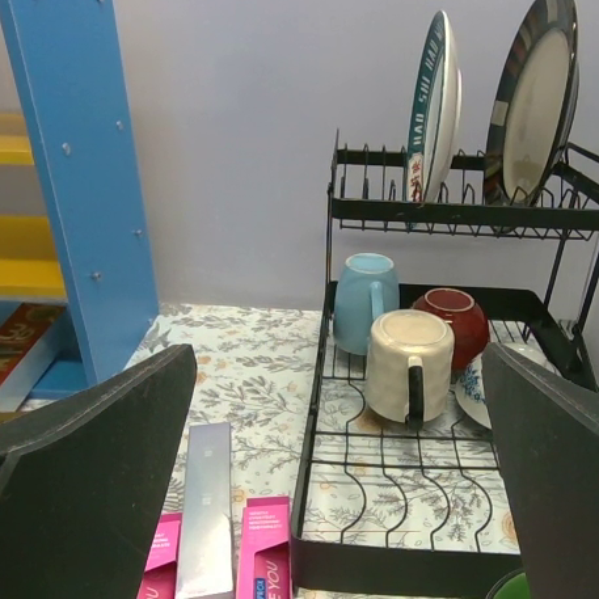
the silver toothpaste box at (205, 552) distance (gripper tips) (centimetres) ... 29.0
